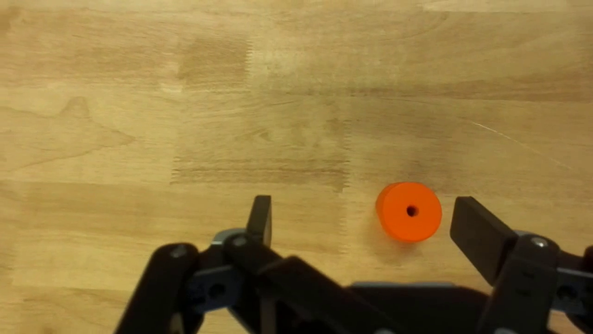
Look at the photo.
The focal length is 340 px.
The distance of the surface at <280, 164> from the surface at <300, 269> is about 17.0 cm.
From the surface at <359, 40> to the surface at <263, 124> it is 10.5 cm.
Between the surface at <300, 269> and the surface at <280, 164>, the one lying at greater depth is the surface at <280, 164>.
